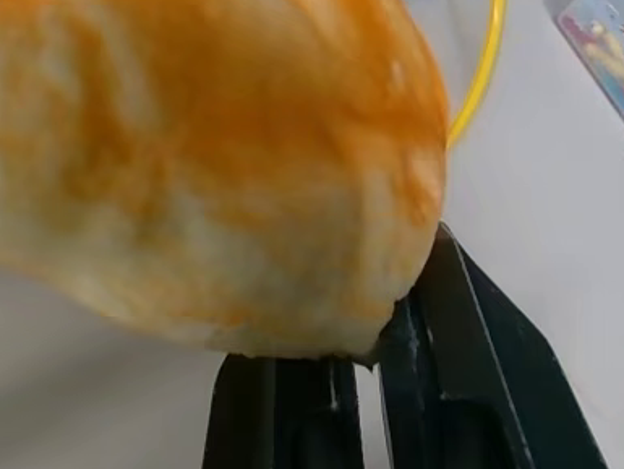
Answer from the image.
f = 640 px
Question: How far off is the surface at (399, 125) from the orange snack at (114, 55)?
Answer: Around 29 millimetres, point to point.

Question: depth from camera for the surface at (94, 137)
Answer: It's 59 millimetres away.

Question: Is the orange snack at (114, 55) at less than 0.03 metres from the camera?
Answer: No

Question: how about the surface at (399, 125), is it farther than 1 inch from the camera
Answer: Yes

